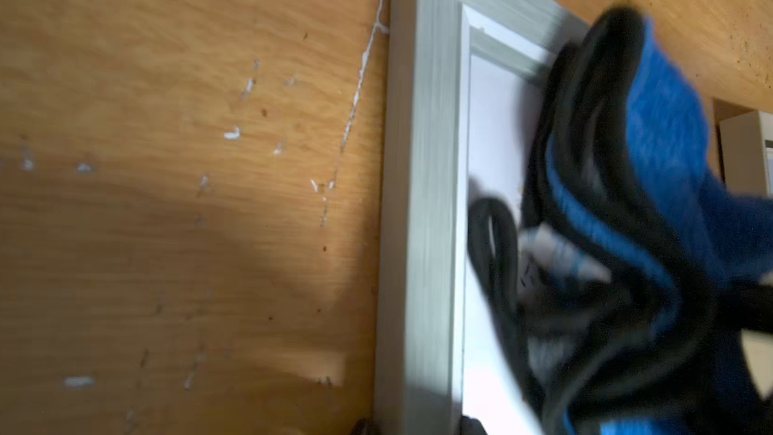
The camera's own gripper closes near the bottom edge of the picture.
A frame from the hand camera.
[INFO] the fluffy blue cloth @ (740, 235) in-plane TCP correction: Right: 112 millimeters; up: 46 millimeters.
[INFO] remaining gripper advance to the fluffy blue cloth @ (740, 235): 34 millimeters.
